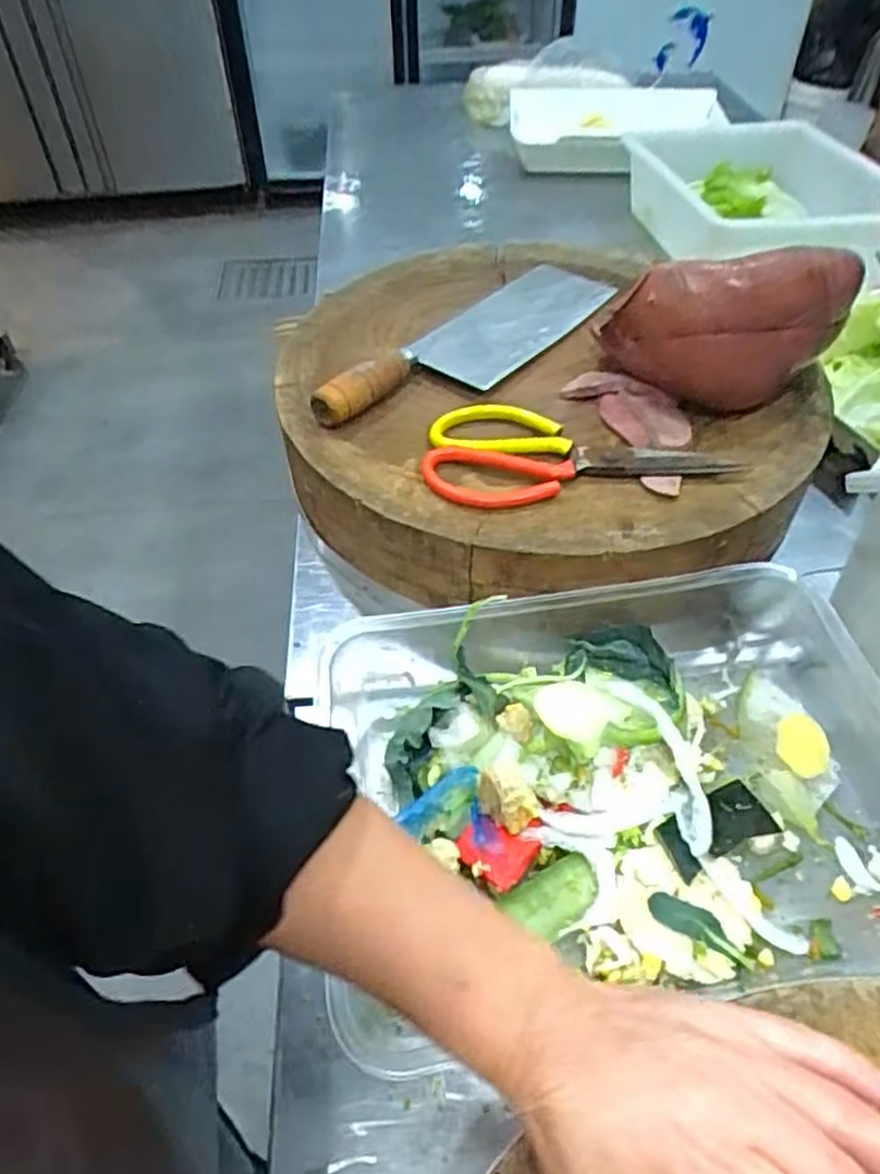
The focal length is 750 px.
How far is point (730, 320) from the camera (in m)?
0.530
